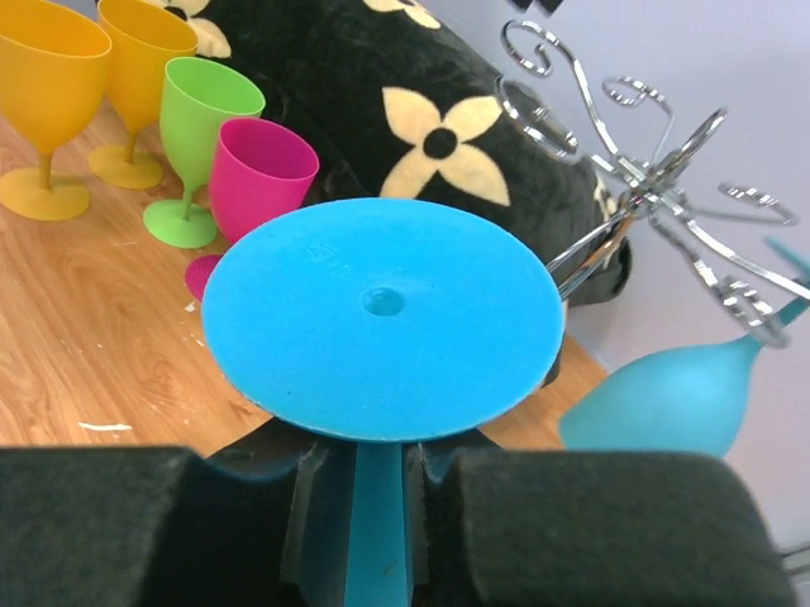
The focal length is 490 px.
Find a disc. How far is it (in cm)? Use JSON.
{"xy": [370, 319], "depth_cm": 10.1}
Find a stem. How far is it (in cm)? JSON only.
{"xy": [46, 158], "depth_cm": 43.7}
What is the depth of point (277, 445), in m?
0.080
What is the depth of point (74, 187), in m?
0.489
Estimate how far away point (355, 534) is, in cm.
10.9
